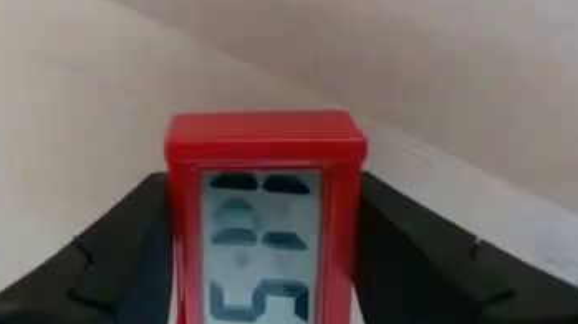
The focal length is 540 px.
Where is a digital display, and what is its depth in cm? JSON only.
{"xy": [259, 202], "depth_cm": 9.4}
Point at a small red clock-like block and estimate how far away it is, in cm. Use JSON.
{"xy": [262, 166], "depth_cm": 9.0}
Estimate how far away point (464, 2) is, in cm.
11.3
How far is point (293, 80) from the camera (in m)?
0.121
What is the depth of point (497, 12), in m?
0.113
